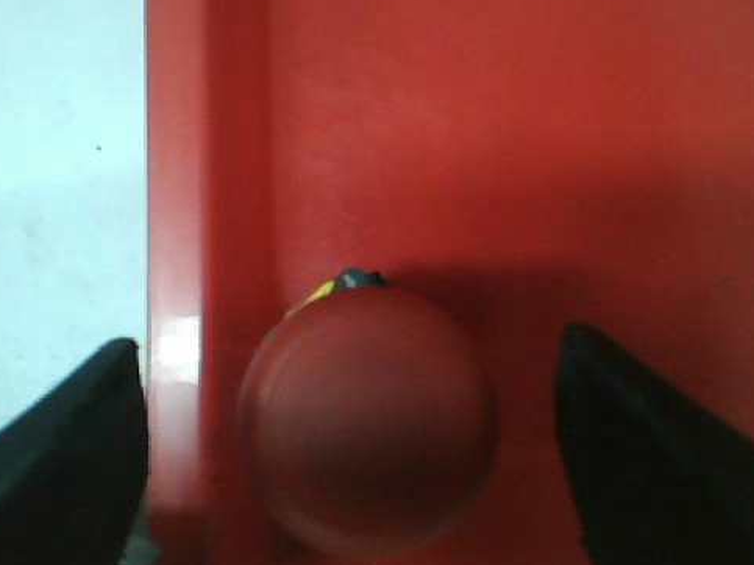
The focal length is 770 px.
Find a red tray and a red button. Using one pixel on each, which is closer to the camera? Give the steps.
Red tray: pixel (554, 106), depth ≈ 18.9 cm
Red button: pixel (367, 426), depth ≈ 10.8 cm
Depths: 10.8 < 18.9
Closer to the camera: red button
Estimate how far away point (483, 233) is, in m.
0.19
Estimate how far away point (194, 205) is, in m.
0.16
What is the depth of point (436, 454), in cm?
10.7
